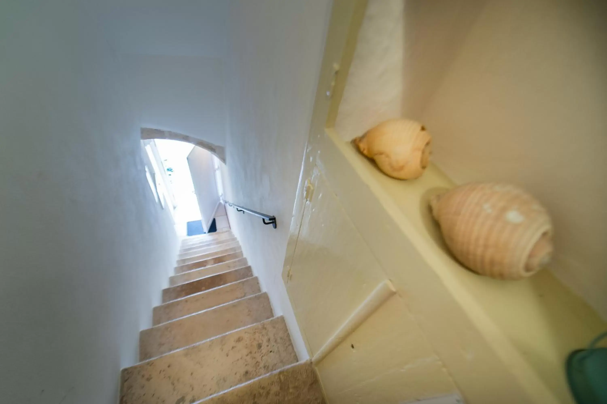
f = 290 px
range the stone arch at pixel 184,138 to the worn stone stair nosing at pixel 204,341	1.9 metres
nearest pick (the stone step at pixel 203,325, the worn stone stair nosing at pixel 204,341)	the worn stone stair nosing
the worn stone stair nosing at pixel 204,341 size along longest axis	0.9 metres
